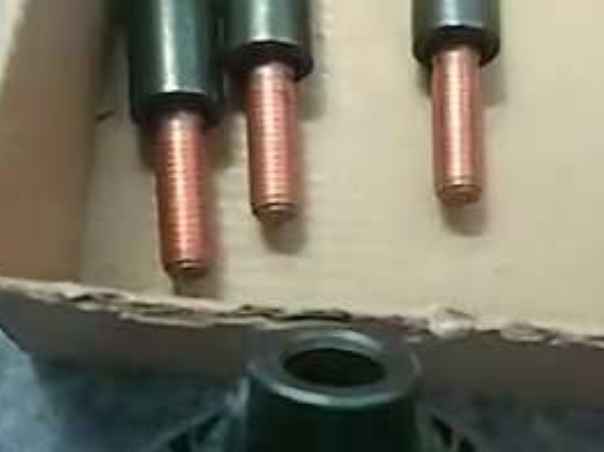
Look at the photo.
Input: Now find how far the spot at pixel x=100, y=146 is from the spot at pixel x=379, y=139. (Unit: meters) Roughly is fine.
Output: 0.06 m
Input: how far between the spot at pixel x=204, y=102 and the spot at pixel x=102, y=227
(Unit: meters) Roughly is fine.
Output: 0.03 m
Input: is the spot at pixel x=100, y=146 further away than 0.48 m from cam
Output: no
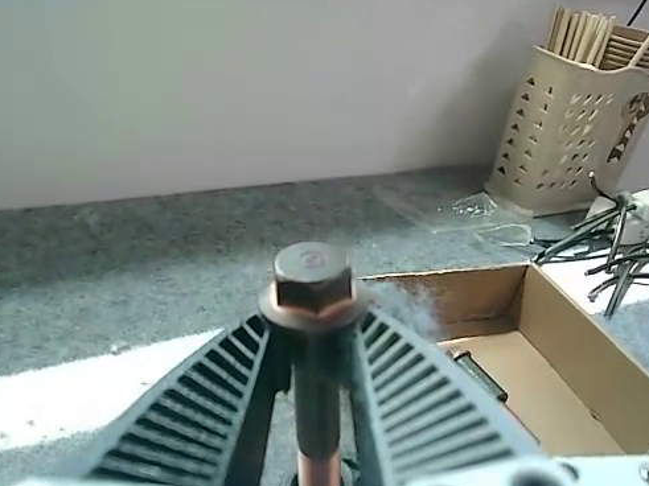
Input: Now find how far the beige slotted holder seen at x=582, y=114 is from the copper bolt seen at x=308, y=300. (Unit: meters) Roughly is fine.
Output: 0.53 m
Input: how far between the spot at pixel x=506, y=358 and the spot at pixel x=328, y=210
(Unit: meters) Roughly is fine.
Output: 0.21 m
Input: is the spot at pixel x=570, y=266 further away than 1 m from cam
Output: no
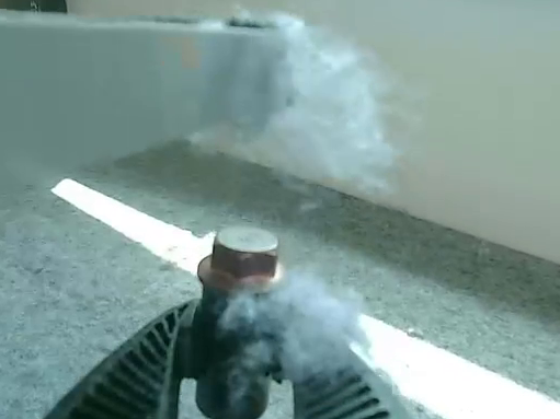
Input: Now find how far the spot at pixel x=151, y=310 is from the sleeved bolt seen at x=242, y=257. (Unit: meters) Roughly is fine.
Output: 0.26 m
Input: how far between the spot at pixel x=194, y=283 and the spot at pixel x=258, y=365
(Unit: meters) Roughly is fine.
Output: 0.27 m
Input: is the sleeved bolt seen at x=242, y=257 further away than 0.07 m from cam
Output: yes
